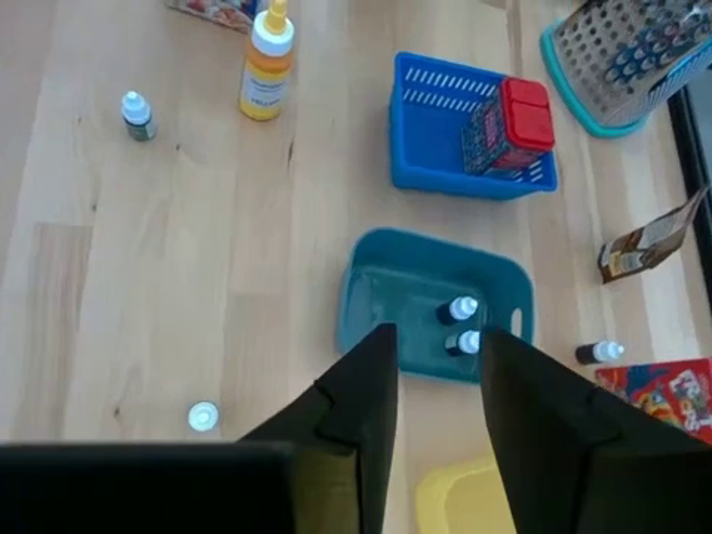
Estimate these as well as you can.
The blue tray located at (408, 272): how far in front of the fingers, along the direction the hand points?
approx. 29.3 centimeters
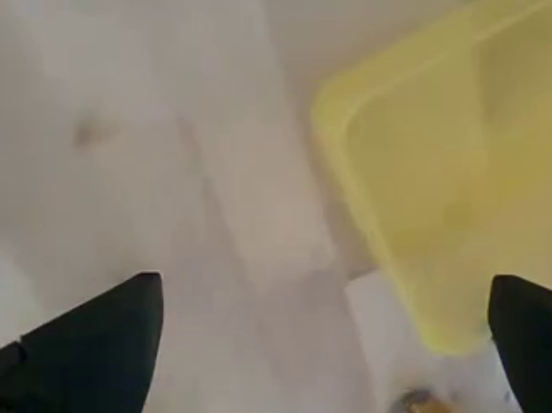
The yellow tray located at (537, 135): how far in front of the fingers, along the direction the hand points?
approx. 18.6 centimeters
